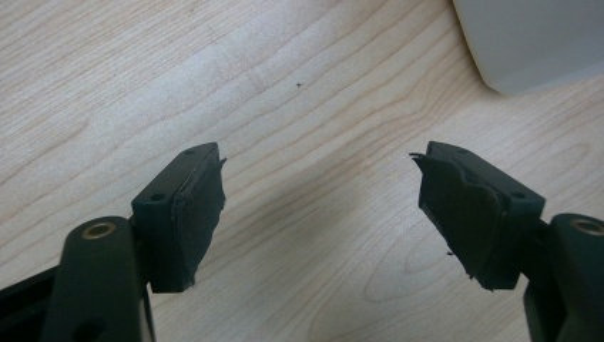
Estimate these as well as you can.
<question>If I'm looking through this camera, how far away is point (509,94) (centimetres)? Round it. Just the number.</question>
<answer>13</answer>
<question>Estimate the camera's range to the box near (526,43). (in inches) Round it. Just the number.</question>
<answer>4</answer>
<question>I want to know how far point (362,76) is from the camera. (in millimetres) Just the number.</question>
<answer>142</answer>
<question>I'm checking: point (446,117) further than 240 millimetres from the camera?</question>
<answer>Nope.</answer>
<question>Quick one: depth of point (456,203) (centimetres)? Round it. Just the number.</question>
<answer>9</answer>
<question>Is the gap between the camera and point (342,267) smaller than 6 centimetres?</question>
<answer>Nope.</answer>
